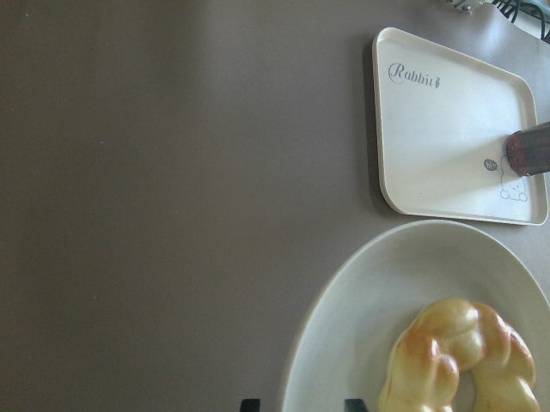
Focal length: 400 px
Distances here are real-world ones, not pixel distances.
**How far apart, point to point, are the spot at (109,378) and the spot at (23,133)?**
183 millimeters.

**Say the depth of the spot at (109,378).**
281 millimeters.

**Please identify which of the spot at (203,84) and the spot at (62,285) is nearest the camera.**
The spot at (62,285).

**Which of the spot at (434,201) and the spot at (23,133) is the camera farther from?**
The spot at (434,201).

